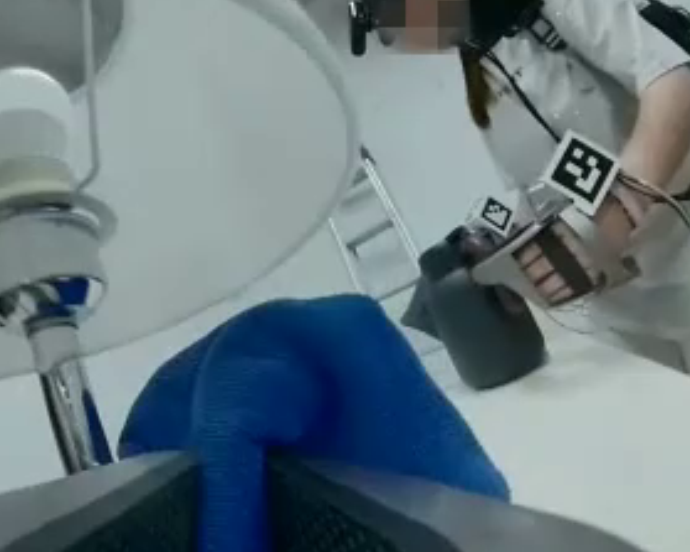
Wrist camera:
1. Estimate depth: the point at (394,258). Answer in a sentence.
The distance from the camera to the point at (394,258) is 2340 millimetres.
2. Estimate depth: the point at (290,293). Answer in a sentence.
The distance from the camera to the point at (290,293) is 2584 millimetres.
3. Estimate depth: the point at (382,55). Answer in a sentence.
The distance from the camera to the point at (382,55) is 2407 millimetres.
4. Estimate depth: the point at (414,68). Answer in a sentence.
The distance from the camera to the point at (414,68) is 2354 millimetres.
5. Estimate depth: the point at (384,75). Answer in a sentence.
The distance from the camera to the point at (384,75) is 2408 millimetres.
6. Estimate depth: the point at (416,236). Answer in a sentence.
The distance from the camera to the point at (416,236) is 2381 millimetres.
